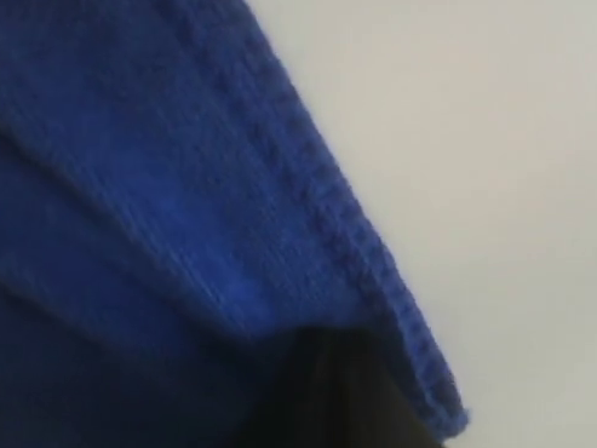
Q1. is pixel column 3, row 98 nearer to camera compared to pixel column 373, row 204
(Y/N)
A1. Y

Q2. Judging from the image, how far is pixel column 189, row 305 from pixel column 13, row 361, in inches?
A2. 1.3 in

Q3. What's the depth to pixel column 355, row 372, in inches?
A3. 3.9 in

